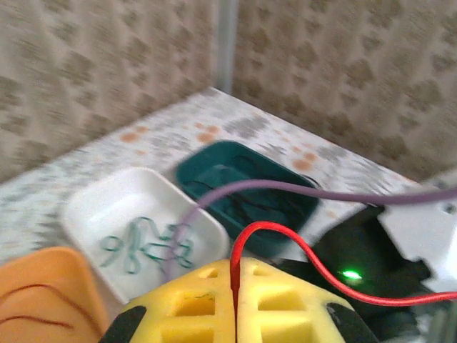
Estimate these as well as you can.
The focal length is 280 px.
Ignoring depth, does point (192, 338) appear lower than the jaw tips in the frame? yes
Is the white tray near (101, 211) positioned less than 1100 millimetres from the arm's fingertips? yes
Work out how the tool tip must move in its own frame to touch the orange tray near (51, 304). left by 244 millimetres, down by 250 millimetres, forward by 185 millimetres
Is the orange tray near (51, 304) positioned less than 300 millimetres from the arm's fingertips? no
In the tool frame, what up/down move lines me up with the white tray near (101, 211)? down by 197 millimetres
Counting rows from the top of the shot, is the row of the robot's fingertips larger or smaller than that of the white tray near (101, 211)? larger
